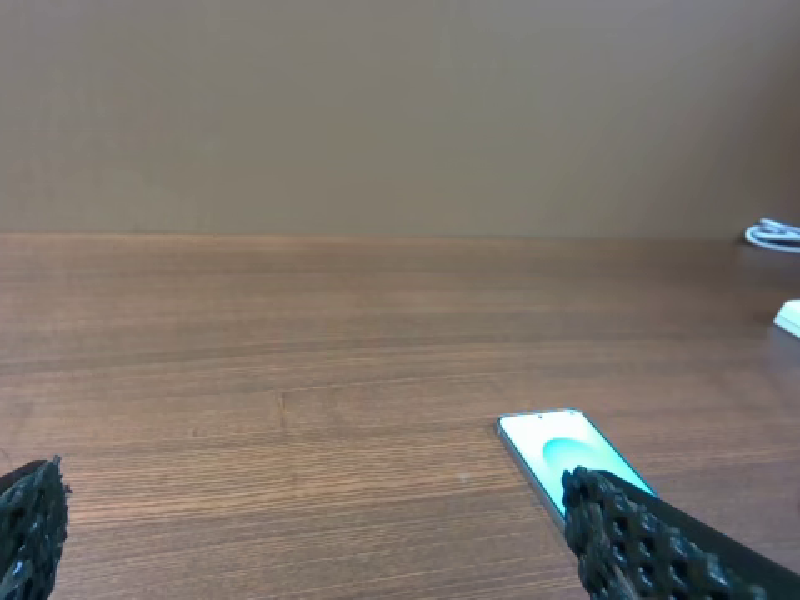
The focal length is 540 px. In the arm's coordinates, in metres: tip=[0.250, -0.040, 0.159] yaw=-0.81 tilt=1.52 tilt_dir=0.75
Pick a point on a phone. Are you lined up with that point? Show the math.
Phone: pixel (554, 440)
Going straight down, the gripper lands: below the picture
Gap right in the picture: about 0.170 m
Gap up in the picture: about 0.203 m
Picture right, in the arm's axes = (cos(yaw), sin(yaw)) = (cos(-0.81), sin(-0.81)) = (0.689, -0.724)
Picture up, in the arm's axes = (-sin(yaw), cos(yaw)) = (0.724, 0.689)
Move = gap right * picture right + gap up * picture up = 0.170 * (0.689, -0.724) + 0.203 * (0.724, 0.689) = (0.264, 0.017) m
New position = tip + move = (0.250, -0.040) + (0.264, 0.017) = (0.514, -0.023) m
Length of the move = sqrt(0.264^2 + 0.017^2) = 0.265 m
Lined up (within 0.02 m)? 0.265 >= 0.02, so no
